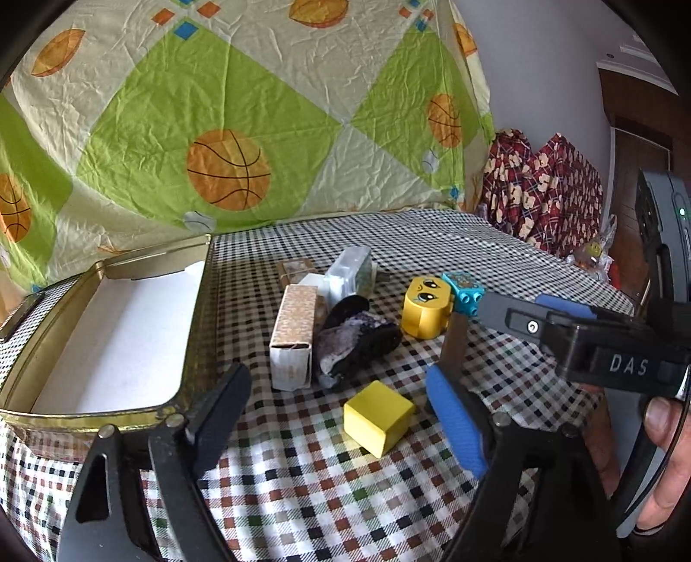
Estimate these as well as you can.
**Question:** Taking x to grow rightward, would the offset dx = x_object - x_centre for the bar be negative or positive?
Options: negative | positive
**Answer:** positive

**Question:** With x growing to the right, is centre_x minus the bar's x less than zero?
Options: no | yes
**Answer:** yes

